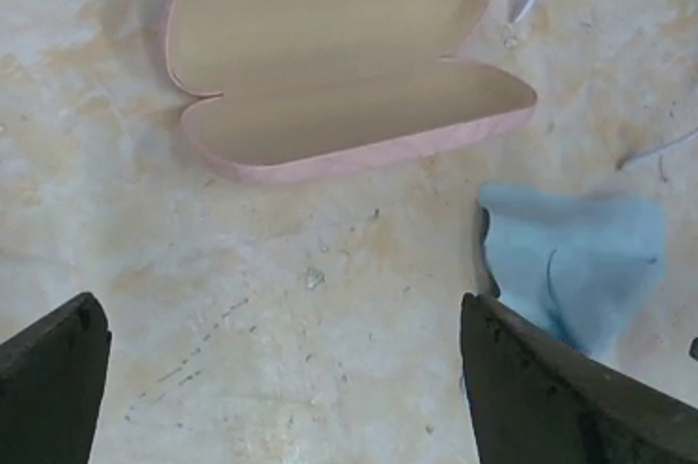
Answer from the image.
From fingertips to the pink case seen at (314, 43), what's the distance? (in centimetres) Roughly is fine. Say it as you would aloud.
twenty-one centimetres
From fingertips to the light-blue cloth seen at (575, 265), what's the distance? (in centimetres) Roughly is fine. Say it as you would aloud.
twenty-eight centimetres
